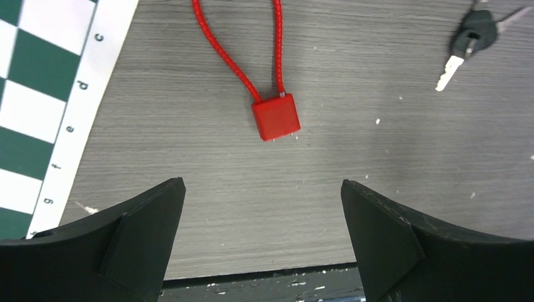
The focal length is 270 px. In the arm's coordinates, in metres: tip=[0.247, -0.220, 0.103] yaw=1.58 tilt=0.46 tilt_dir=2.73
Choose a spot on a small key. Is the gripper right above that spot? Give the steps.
Small key: at (479, 31)
Where the gripper would land: (240, 125)
Error right in the picture ≈ 0.203 m
Error up in the picture ≈ 0.074 m
Picture right, in the arm's axes = (cos(yaw), sin(yaw)) = (cos(1.58), sin(1.58)) = (-0.009, 1.000)
Picture up, in the arm's axes = (-sin(yaw), cos(yaw)) = (-1.000, -0.009)
Move = error right · picture right + error up · picture up = 0.203 · (-0.009, 1.000) + 0.074 · (-1.000, -0.009) = (-0.076, 0.202) m
Goal = tip + move = (0.247, -0.220) + (-0.076, 0.202) = (0.171, -0.018) m
Distance to move = √((-0.076)² + 0.202²) = 0.216 m
Lined up (within 0.02 m)? 0.216 ≥ 0.02, so no
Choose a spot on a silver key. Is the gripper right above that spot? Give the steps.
Silver key: at (454, 62)
Where the gripper would land: (240, 125)
Error right in the picture ≈ 0.195 m
Error up in the picture ≈ 0.048 m
Picture right, in the arm's axes = (cos(yaw), sin(yaw)) = (cos(1.58), sin(1.58)) = (-0.009, 1.000)
Picture up, in the arm's axes = (-sin(yaw), cos(yaw)) = (-1.000, -0.009)
Move = error right · picture right + error up · picture up = 0.195 · (-0.009, 1.000) + 0.048 · (-1.000, -0.009) = (-0.050, 0.195) m
Goal = tip + move = (0.247, -0.220) + (-0.050, 0.195) = (0.197, -0.025) m
Distance to move = √((-0.050)² + 0.195²) = 0.201 m
Lined up (within 0.02 m)? 0.201 ≥ 0.02, so no
